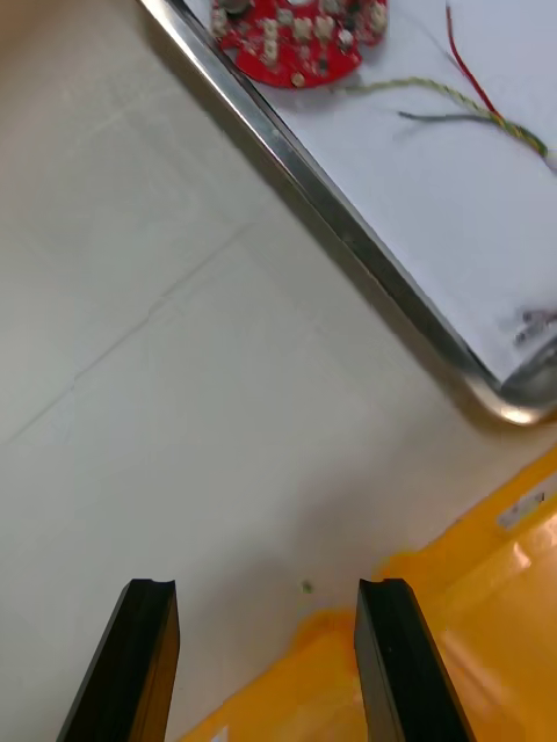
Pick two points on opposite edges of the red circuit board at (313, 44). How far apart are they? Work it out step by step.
Actual size ≈ 8.3 cm
Edges: (219, 44), (374, 44)
Apparent size = 374 - 219 = 155 px
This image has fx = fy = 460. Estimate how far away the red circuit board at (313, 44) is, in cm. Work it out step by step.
Depth = focal length · actual size / apparent size = 460 · 8.3 / 155 = 24.6 cm
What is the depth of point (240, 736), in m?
0.253
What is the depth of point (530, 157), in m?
0.254
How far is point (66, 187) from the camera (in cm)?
25.8
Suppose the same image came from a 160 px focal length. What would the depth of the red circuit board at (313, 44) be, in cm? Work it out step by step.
Depth = focal length · actual size / apparent size = 160 · 8.3 / 155 = 8.6 cm
